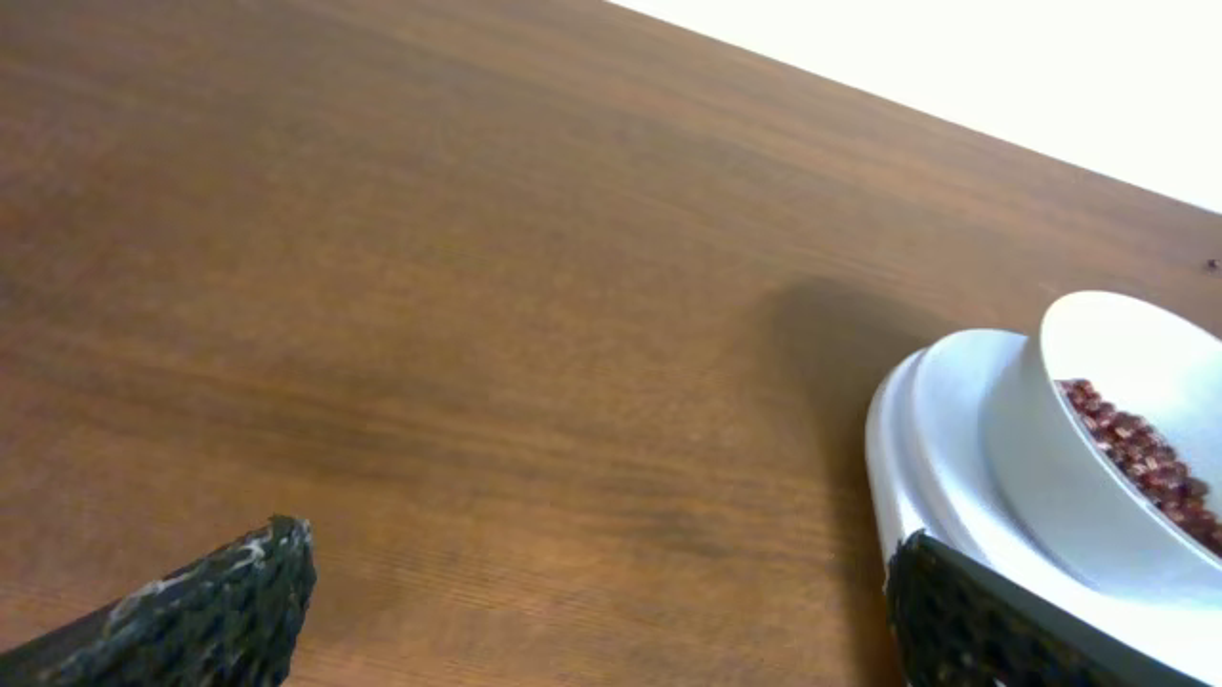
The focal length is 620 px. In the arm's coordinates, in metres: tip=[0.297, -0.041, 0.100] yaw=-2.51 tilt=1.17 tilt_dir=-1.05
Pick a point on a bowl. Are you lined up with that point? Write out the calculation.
Bowl: at (1114, 342)
Spot straight below the gripper: below the image
Error right in the image ~ 0.225 m
Error up in the image ~ 0.130 m
Image right, in the arm's axes = (cos(yaw), sin(yaw)) = (cos(-2.51), sin(-2.51)) = (-0.807, -0.590)
Image up, in the arm's axes = (-sin(yaw), cos(yaw)) = (0.590, -0.807)
Move = error right * image right + error up * image up = 0.225 * (-0.807, -0.590) + 0.130 * (0.590, -0.807) = (-0.105, -0.238) m
Goal = tip + move = (0.297, -0.041) + (-0.105, -0.238) = (0.192, -0.279) m
Length of the move = sqrt((-0.105)**2 + (-0.238)**2) = 0.260 m
Lined up (within 0.02 m)? 0.260 >= 0.02, so no
